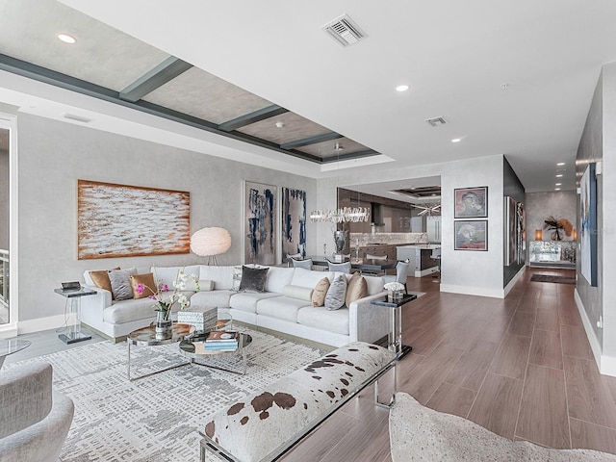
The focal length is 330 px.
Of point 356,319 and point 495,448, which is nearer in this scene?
point 495,448

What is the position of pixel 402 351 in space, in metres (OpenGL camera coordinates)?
(1.05, -1.33, -3.63)

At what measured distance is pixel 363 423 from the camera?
2.36 meters

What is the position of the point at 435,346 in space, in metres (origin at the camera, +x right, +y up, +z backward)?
(1.53, -1.38, -3.95)

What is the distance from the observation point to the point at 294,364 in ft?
11.2

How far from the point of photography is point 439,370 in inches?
128

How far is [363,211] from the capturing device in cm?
798

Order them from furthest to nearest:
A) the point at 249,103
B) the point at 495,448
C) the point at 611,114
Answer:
the point at 249,103 → the point at 611,114 → the point at 495,448

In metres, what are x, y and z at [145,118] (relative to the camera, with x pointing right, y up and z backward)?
(-2.45, 1.69, -4.96)

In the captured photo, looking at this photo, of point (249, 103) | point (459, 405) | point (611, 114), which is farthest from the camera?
point (249, 103)

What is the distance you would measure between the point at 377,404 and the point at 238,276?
320cm

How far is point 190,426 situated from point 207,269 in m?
3.33

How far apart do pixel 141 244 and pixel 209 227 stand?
1402 mm

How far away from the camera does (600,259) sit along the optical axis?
329 cm

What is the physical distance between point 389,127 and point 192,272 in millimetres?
3872

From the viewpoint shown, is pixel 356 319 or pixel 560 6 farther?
pixel 356 319

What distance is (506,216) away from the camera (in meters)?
6.88

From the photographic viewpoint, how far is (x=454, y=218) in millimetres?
7270

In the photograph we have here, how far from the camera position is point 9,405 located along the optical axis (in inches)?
52.0

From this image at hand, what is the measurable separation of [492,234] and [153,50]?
21.9ft

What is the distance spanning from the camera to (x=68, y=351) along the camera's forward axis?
12.5ft

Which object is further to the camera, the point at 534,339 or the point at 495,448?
the point at 534,339

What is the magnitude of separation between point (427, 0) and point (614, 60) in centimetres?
215
